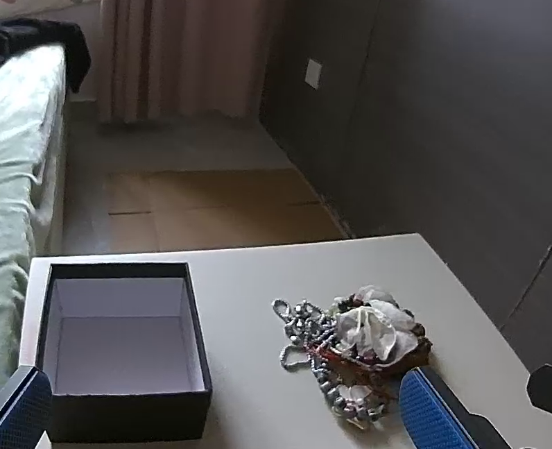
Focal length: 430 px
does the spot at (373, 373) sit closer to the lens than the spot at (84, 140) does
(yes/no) Yes.
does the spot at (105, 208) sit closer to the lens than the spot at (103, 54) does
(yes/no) Yes.
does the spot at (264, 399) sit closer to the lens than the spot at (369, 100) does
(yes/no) Yes.
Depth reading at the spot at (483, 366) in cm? Roughly 34.7 centimeters.
